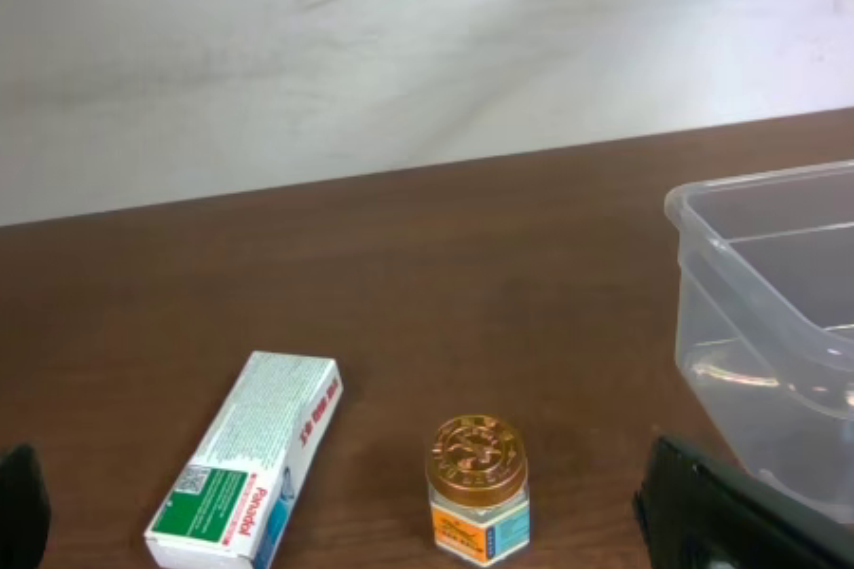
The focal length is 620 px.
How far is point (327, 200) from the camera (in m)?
0.587
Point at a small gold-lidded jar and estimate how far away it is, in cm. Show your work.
Pixel: (475, 454)
Edge pixels: (429, 493), (525, 488)
Apparent span = √((525 - 429)² + (493 - 488)²) = 96 px
Actual span ≈ 3.7 cm
Distance = focal length × actual span / apparent span = 620 × 3.7 / 96 = 23.9 cm
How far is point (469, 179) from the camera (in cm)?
57.5
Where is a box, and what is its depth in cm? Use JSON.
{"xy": [215, 532], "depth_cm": 25.1}
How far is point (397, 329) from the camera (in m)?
0.398
